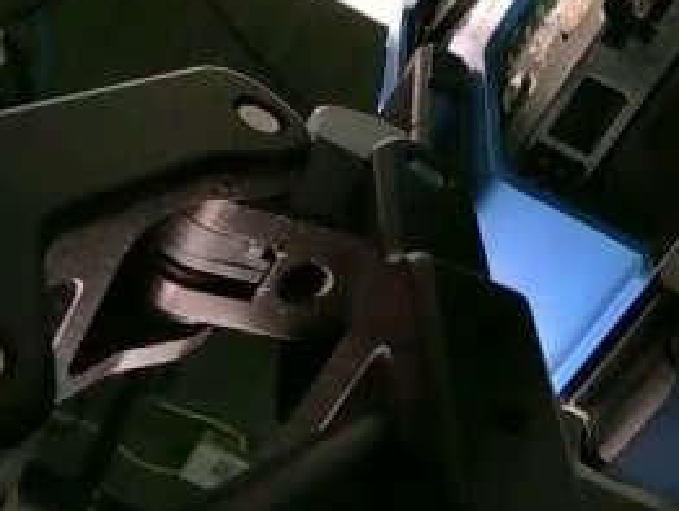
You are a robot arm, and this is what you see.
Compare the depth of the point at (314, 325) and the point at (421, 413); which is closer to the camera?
point at (421, 413)

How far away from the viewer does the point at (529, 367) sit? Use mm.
90

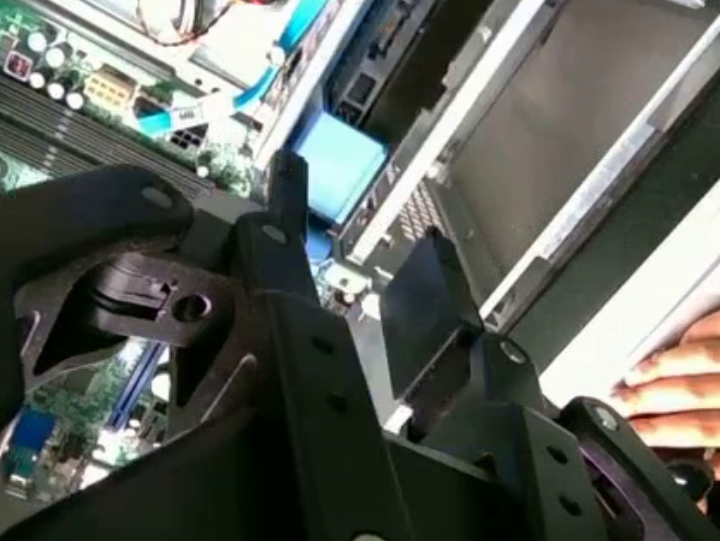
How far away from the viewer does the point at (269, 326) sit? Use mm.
91

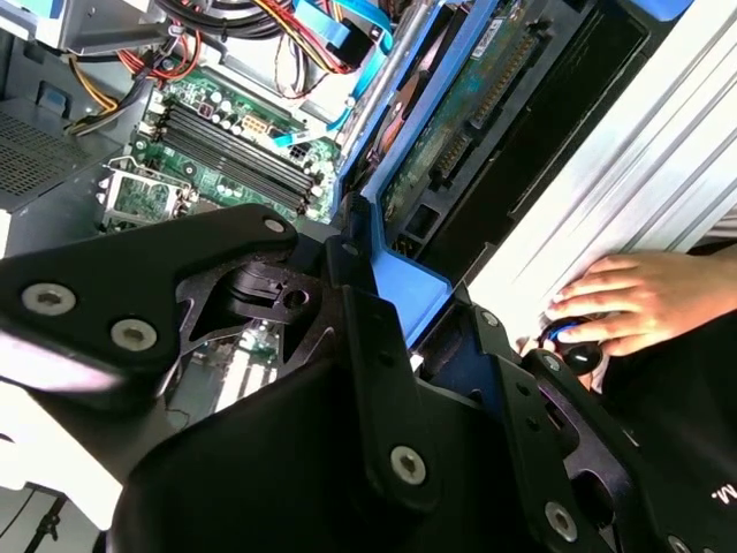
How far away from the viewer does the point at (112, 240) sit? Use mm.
80

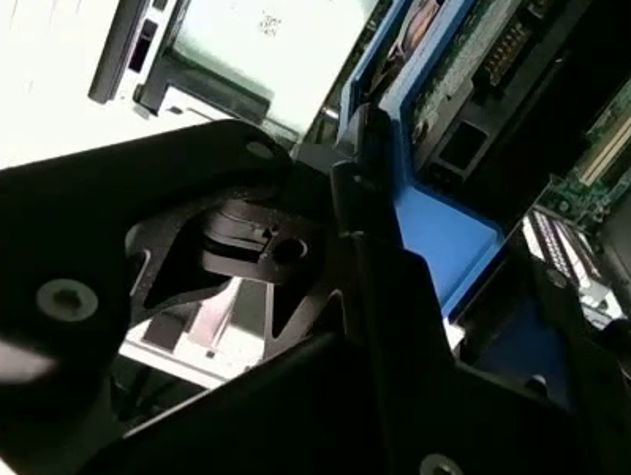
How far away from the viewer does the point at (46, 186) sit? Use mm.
84

